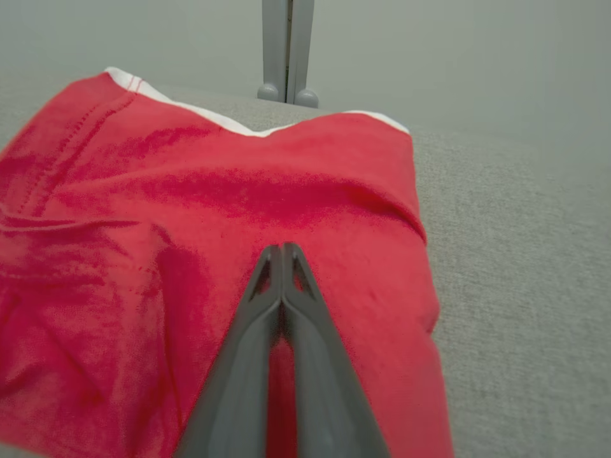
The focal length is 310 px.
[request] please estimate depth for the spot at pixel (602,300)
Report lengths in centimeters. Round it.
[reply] 18 centimetres
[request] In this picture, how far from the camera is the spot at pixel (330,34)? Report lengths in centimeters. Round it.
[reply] 44 centimetres
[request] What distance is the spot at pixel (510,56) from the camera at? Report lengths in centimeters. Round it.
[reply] 44 centimetres
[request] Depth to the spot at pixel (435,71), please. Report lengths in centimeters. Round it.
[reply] 47 centimetres
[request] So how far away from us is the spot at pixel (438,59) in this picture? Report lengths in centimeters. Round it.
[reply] 46 centimetres
